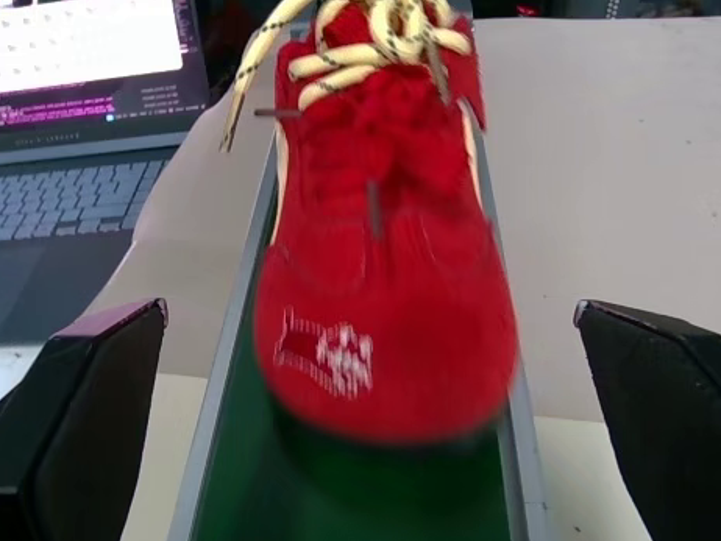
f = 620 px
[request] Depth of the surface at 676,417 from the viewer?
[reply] About 7.9 cm
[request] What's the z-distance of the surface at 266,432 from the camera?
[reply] About 13.8 cm
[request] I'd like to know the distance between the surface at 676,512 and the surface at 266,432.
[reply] About 8.5 cm
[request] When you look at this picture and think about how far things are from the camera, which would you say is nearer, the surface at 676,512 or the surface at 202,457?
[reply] The surface at 676,512
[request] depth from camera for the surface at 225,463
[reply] About 13.3 cm
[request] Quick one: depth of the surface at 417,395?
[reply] About 12.5 cm
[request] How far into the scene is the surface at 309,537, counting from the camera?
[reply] About 12.1 cm
